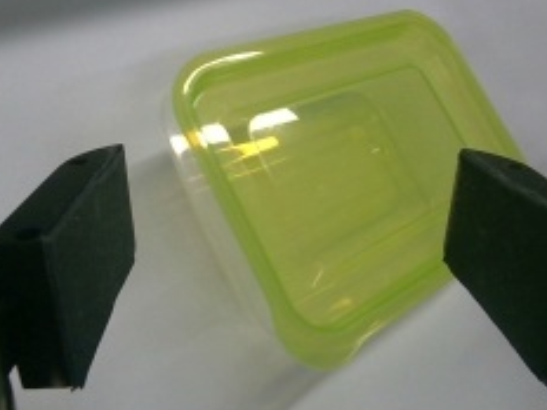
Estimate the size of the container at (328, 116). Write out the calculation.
Physical span ≈ 11.2 cm
Edges: (270, 41), (424, 297)
Apparent span = √((424 − 270)² + (297 − 41)²) = 299 px
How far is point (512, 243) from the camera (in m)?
0.09
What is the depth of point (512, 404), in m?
0.25
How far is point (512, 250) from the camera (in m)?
0.09
